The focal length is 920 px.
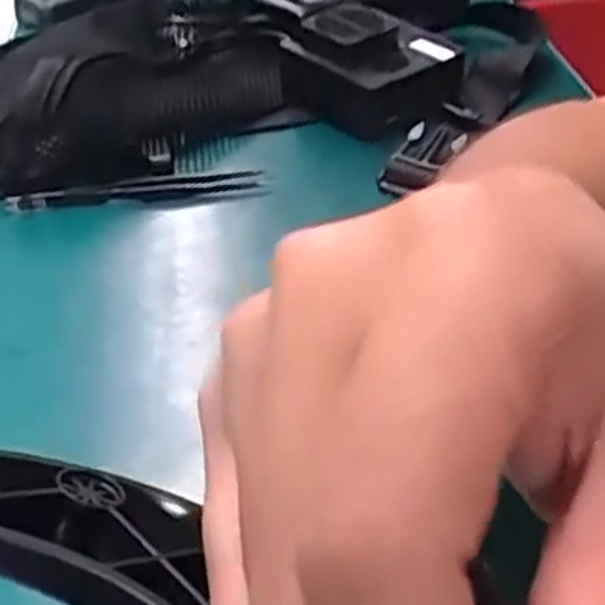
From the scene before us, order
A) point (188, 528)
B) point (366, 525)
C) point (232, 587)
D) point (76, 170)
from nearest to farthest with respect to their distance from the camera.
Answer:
point (366, 525) < point (232, 587) < point (188, 528) < point (76, 170)

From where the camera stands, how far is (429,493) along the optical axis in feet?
0.283

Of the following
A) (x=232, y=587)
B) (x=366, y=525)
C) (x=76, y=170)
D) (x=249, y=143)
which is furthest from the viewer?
(x=249, y=143)

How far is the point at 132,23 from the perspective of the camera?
1.873 feet

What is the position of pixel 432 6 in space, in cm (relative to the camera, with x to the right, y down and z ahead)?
(8.2, -18.8, 59.6)

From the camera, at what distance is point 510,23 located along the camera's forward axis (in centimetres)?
57.9

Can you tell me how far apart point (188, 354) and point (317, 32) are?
0.217 metres

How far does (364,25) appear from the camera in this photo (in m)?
0.498

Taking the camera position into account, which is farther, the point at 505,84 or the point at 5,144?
the point at 505,84

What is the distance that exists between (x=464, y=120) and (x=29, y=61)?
0.818 feet

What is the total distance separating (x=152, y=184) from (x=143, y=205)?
0.014m

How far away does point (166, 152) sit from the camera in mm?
468

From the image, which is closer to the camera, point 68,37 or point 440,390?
point 440,390

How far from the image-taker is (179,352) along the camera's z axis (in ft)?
1.197

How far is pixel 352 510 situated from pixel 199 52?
48.8 centimetres

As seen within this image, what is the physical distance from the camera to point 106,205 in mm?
443

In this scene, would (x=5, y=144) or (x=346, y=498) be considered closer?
(x=346, y=498)

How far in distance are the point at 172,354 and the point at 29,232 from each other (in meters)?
0.126

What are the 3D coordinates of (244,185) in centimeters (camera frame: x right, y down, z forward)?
(-2.9, -5.8, 45.7)

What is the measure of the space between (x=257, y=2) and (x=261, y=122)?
107mm

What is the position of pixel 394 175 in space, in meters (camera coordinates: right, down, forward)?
(0.044, -0.062, 0.451)

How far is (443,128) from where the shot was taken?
46.8cm

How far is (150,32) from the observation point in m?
0.565
